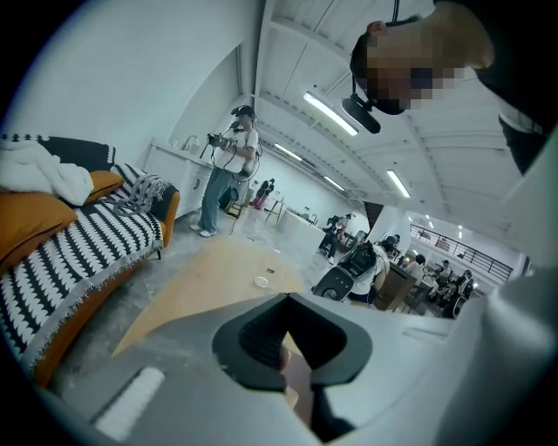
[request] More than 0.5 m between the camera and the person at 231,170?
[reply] yes
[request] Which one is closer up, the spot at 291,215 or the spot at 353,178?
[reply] the spot at 291,215
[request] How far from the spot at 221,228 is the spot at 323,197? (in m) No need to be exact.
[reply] 3.5 m
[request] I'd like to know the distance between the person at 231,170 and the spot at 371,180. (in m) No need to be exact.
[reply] 4.2 m
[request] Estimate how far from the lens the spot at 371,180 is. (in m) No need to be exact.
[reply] 3.7 m
